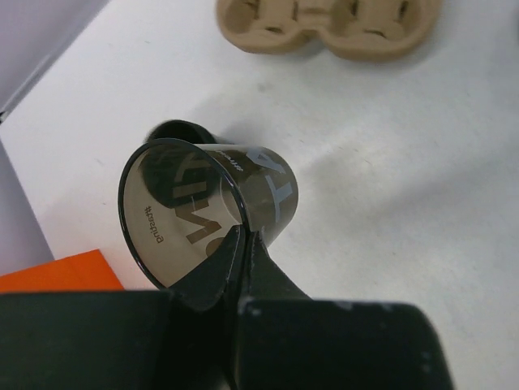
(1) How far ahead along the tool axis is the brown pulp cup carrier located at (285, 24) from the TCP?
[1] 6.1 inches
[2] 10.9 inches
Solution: [2]
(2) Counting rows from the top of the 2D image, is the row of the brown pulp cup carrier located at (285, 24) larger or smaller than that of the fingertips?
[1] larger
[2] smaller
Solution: [2]
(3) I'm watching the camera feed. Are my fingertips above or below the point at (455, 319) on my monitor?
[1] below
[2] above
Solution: [2]
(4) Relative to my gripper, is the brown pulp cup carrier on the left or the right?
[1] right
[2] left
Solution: [1]
